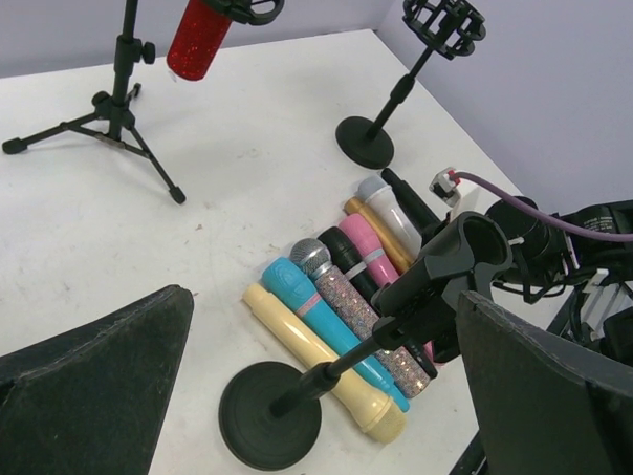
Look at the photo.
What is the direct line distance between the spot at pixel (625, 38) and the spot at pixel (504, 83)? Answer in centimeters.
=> Around 21.9 centimeters.
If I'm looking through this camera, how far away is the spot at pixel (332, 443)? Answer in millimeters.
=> About 492 millimeters.
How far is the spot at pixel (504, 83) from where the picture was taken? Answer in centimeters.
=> Estimated at 91.5 centimeters.
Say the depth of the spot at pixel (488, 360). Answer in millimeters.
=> 114 millimeters.
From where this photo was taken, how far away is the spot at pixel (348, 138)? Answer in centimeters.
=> I'd estimate 76.5 centimeters.
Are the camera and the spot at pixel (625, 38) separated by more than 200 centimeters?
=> no
